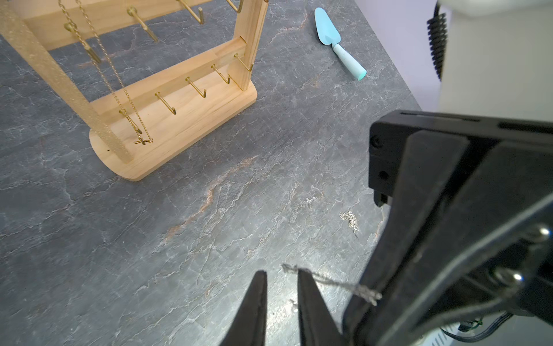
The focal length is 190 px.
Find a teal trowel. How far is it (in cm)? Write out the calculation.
Position in the image: (329, 35)
Endpoints: (314, 14), (360, 80)
Span in the image = sqrt((360 - 314)^2 + (80 - 14)^2) = 80 px
Real span ≈ 19.3 cm
Depth = focal length * real span / span in the image = 190 * 19.3 / 80 = 45.8 cm
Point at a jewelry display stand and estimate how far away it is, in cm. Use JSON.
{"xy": [181, 112], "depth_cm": 30.1}
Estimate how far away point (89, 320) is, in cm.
21.1
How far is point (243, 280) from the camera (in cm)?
27.1
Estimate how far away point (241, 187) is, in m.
0.310
